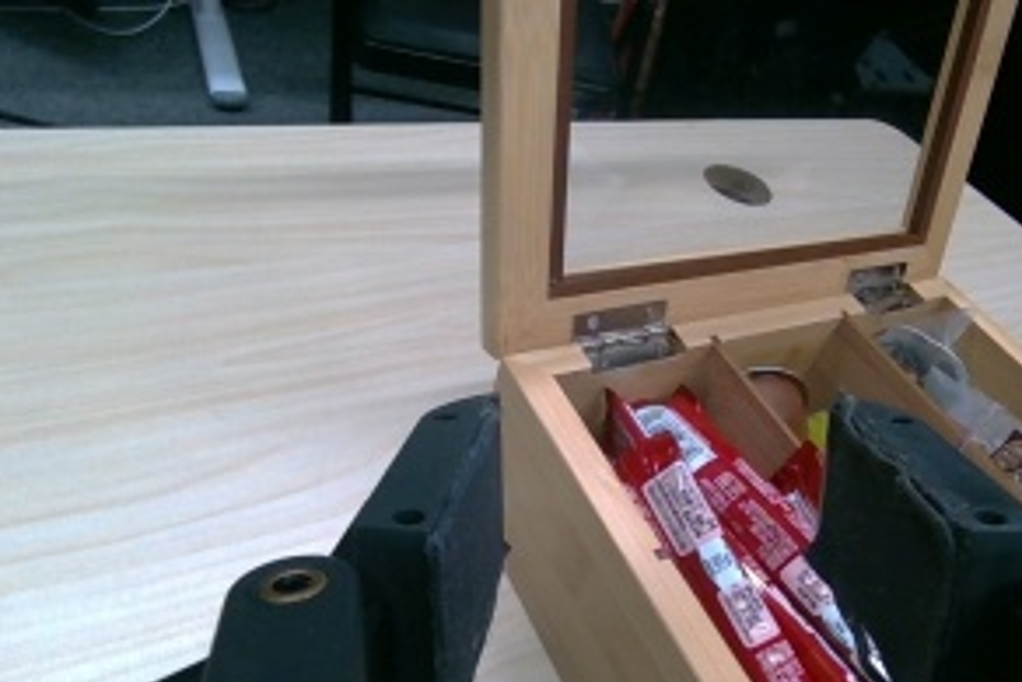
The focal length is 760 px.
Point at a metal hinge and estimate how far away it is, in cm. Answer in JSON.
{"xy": [624, 337], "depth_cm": 25.9}
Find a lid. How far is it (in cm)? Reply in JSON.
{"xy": [691, 218], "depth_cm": 26.8}
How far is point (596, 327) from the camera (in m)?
0.255
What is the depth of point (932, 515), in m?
0.076
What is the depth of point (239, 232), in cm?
35.1
